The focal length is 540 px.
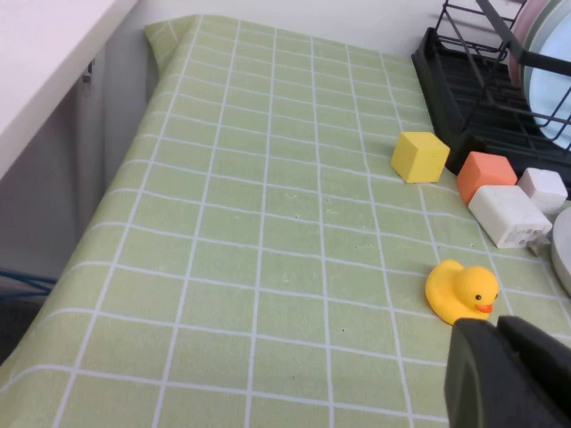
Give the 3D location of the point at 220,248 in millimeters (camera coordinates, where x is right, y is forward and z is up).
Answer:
(-45, 392, -19)

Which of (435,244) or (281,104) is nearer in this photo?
(435,244)

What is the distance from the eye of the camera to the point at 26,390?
0.944 ft

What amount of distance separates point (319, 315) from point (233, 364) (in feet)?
0.238

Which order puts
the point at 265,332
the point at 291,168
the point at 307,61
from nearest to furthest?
the point at 265,332 → the point at 291,168 → the point at 307,61

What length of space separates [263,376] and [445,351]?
12.8 cm

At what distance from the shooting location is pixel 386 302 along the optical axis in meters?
0.385

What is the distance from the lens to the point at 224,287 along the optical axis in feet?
1.195

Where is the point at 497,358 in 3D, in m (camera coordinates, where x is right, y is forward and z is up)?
(0.036, 0.092, -0.023)

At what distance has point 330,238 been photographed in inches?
16.77

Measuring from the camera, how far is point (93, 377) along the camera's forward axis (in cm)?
29.7

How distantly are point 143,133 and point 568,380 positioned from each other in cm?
44.6

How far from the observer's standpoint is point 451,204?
49.8 cm

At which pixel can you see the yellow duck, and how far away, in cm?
(461,292), 36.8 cm

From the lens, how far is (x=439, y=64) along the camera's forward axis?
2.199 feet

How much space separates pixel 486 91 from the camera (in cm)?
53.1

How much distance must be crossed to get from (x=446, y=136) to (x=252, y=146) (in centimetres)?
20.8

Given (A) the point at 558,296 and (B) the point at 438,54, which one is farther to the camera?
(B) the point at 438,54
